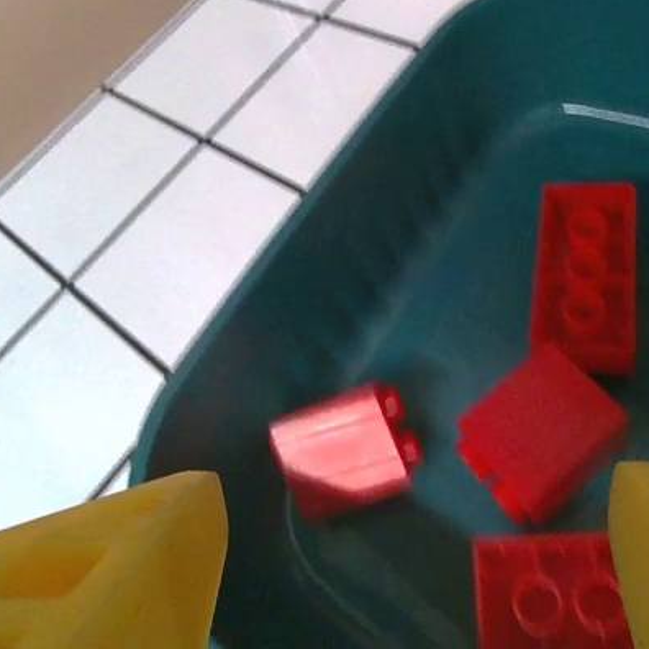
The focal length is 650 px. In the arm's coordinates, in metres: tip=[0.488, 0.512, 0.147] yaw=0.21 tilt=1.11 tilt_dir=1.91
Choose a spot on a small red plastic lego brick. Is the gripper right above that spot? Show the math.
Small red plastic lego brick: at (343, 451)
Going straight down, the gripper lands at: (508, 605)
Gap right in the picture ≈ -0.048 m
Gap up in the picture ≈ 0.047 m
Picture right, in the arm's axes = (cos(yaw), sin(yaw)) = (cos(0.21), sin(0.21)) = (0.978, 0.208)
Picture up, in the arm's axes = (-sin(yaw), cos(yaw)) = (-0.208, 0.978)
Move = gap right * picture right + gap up * picture up = -0.048 * (0.978, 0.208) + 0.047 * (-0.208, 0.978) = (-0.057, 0.036) m
New position = tip + move = (0.488, 0.512) + (-0.057, 0.036) = (0.431, 0.548) m
Distance to move = sqrt((-0.057)^2 + 0.036^2) = 0.067 m
Lined up (within 0.02 m)? 0.067 >= 0.02, so no
